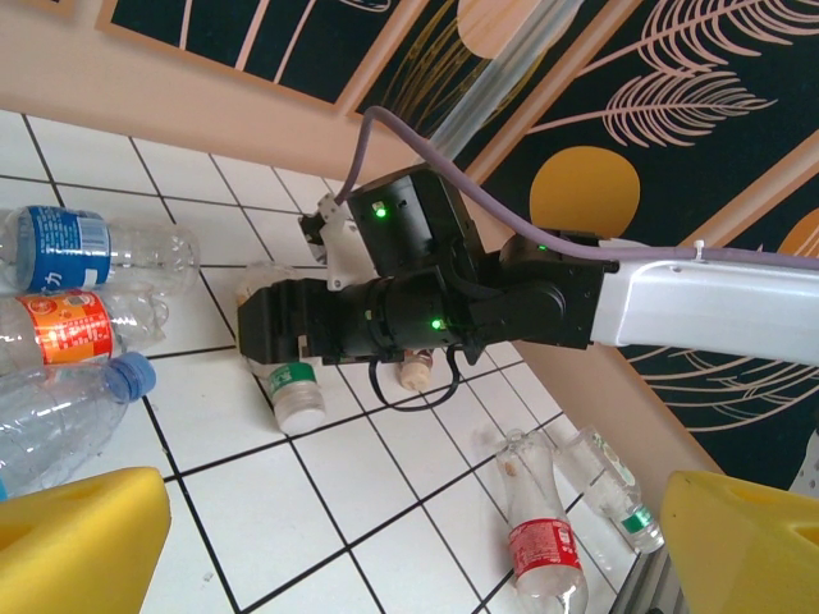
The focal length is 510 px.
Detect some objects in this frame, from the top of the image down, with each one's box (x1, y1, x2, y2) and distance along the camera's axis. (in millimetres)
1. clear plastic bottle: [0, 206, 200, 295], 339 mm
2. plastic bottle blue label: [27, 206, 110, 292], 351 mm
3. clear plastic bottle: [0, 285, 168, 376], 331 mm
4. plastic bottle orange label: [17, 290, 113, 365], 315 mm
5. plastic bottle blue cap: [109, 352, 156, 402], 332 mm
6. clear plastic bottle: [0, 353, 156, 500], 285 mm
7. bottle with green label: [269, 362, 326, 436], 417 mm
8. clear plastic bottle: [555, 427, 664, 553], 671 mm
9. bottle with red label: [497, 430, 587, 614], 463 mm
10. plastic bottle orange label: [509, 518, 581, 577], 468 mm

